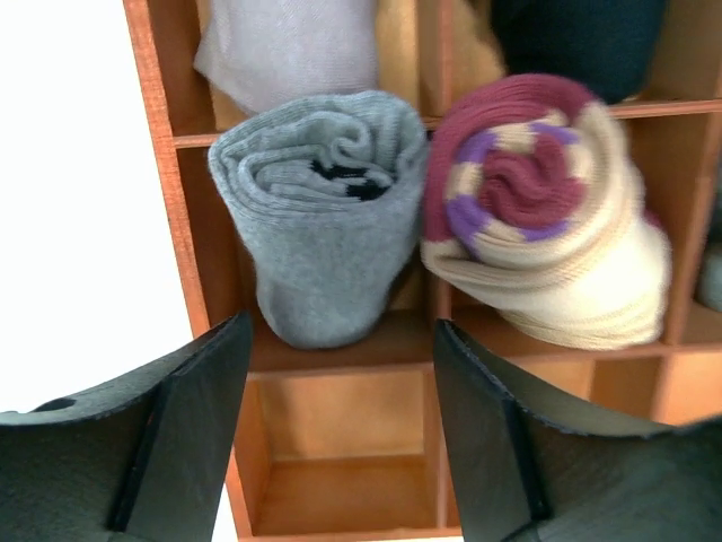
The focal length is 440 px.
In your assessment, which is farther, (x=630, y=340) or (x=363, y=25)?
(x=630, y=340)

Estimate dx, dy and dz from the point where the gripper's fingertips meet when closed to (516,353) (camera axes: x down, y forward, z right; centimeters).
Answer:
(1.1, 1.1, 6.3)

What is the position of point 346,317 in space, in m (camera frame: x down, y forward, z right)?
(0.015, 0.152, -0.004)

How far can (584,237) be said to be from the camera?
0.104 meters

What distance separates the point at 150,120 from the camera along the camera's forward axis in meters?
0.130

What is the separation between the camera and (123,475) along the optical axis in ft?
0.230

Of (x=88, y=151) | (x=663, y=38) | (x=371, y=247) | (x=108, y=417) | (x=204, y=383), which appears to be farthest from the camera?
(x=88, y=151)

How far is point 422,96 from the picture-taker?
0.154m

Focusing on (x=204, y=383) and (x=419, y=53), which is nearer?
(x=204, y=383)

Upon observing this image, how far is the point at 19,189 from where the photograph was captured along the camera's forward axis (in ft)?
0.601

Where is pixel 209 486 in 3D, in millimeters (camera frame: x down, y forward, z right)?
(53, 110, -38)

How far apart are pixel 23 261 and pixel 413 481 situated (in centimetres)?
20.6

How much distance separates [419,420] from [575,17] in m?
0.177

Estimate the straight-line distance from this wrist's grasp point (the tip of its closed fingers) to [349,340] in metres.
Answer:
0.019

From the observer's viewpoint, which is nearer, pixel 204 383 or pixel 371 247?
pixel 204 383

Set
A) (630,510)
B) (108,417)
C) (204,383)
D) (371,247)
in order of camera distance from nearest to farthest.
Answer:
(630,510)
(108,417)
(204,383)
(371,247)

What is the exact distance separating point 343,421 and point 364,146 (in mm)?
149

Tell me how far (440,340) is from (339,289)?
0.035 metres

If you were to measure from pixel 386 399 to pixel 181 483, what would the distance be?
13.3cm

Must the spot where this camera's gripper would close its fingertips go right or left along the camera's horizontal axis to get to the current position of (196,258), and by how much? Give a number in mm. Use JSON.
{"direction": "left", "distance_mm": 48}

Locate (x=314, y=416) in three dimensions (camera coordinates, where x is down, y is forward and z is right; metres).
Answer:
(0.070, 0.218, -0.022)

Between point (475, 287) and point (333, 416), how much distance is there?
0.124 metres

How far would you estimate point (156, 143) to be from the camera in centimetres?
13.2

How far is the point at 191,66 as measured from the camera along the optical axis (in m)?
0.147

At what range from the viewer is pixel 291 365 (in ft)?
0.537

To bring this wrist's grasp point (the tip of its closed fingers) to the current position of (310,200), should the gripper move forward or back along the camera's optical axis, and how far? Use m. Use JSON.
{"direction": "back", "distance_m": 0.029}

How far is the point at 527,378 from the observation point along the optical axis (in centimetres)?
9.3
